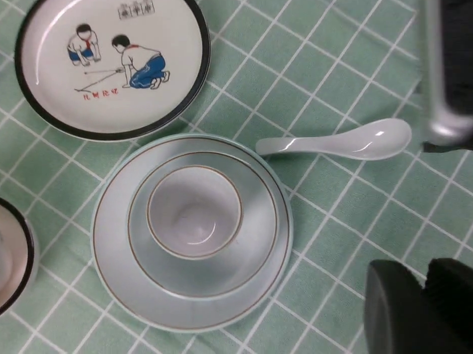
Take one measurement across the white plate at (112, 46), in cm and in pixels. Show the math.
Real size ~ 18.2 cm
Edge pixels: (16, 66), (208, 66)
Size in the image = 208 - 16 = 192 px
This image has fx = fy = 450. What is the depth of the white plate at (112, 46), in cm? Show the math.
Distance = focal length * real size / size in the image = 450 * 18.2 / 192 = 42.7 cm
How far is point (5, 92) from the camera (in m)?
0.455
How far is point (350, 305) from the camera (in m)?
0.412
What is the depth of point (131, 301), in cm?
39.2
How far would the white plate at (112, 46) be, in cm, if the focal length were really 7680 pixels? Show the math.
Distance = focal length * real size / size in the image = 7680 * 18.2 / 192 = 728.0 cm
